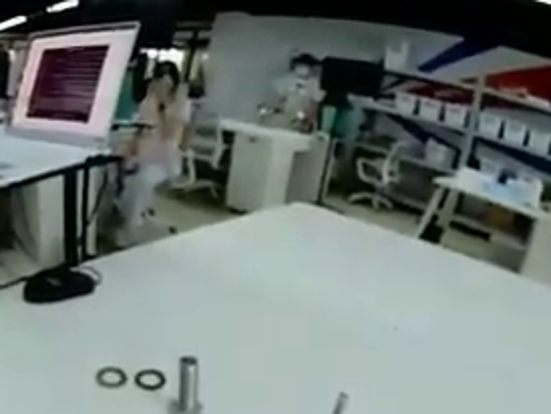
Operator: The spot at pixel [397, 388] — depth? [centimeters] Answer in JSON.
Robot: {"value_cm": 47.6}
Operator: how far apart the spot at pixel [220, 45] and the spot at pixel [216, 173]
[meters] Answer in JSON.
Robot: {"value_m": 3.400}
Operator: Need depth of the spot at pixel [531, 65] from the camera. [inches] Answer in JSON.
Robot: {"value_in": 175.0}
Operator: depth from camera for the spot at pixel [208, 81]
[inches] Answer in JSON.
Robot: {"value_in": 257.0}
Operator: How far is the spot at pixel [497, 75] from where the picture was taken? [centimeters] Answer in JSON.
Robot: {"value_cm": 468.8}
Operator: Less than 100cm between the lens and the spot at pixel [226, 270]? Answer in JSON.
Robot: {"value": true}
